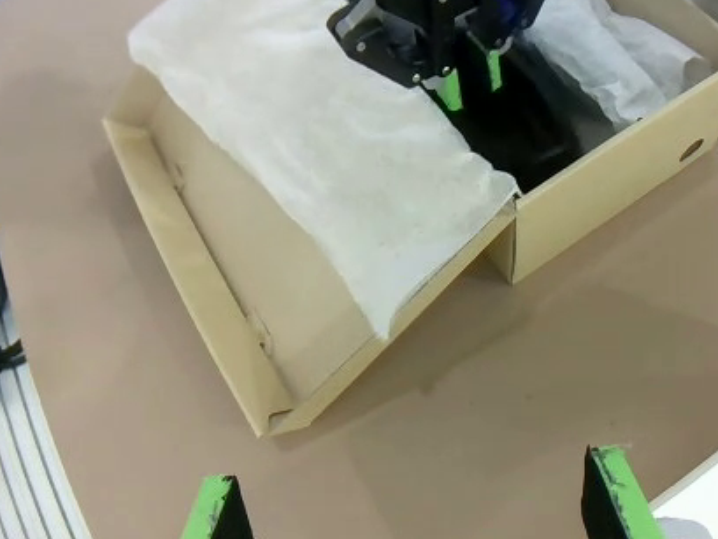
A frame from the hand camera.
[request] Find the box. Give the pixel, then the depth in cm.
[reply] (617, 167), 37 centimeters
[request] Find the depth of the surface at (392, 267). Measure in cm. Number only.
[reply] 38
